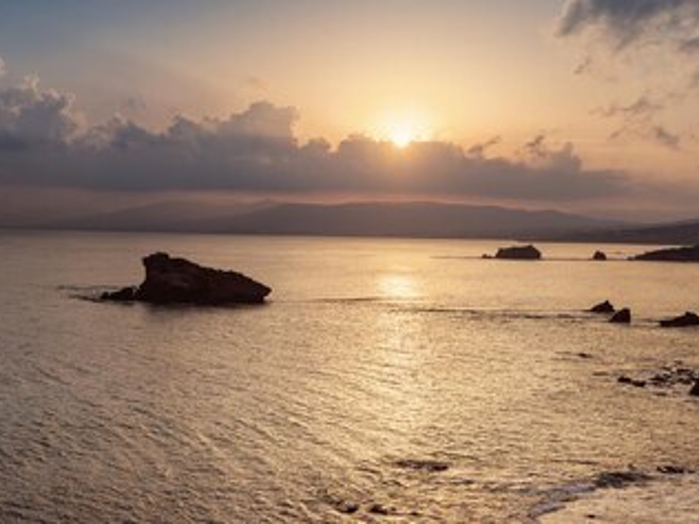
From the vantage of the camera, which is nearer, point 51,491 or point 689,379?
point 51,491

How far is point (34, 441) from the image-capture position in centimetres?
4664

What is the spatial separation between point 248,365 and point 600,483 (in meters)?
39.6

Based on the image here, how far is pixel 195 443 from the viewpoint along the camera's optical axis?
4821 cm

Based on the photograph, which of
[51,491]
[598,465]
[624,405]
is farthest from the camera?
[624,405]

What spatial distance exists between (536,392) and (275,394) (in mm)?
19196

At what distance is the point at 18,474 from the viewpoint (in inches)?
1593

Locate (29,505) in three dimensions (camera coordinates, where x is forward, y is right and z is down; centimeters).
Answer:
(3632, -1314, 1003)

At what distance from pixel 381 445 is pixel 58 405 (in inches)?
844

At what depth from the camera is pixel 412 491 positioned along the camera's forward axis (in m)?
40.9

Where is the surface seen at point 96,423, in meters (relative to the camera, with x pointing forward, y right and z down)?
(51.86, -14.76, 9.43)

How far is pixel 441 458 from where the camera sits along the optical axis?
4731 centimetres

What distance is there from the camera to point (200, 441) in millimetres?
48762

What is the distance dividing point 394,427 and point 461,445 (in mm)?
5118

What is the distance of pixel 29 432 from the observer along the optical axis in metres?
48.5

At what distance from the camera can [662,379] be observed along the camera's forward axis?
74.0 m

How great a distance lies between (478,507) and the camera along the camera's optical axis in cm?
3887

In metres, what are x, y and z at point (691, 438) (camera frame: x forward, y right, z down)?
(52.96, 18.88, 9.86)

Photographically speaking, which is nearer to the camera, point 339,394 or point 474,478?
point 474,478

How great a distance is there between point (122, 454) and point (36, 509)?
9389 mm

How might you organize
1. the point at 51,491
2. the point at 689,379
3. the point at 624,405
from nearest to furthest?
the point at 51,491 → the point at 624,405 → the point at 689,379

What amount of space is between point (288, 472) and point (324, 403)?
18544 mm

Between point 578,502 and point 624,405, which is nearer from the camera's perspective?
point 578,502
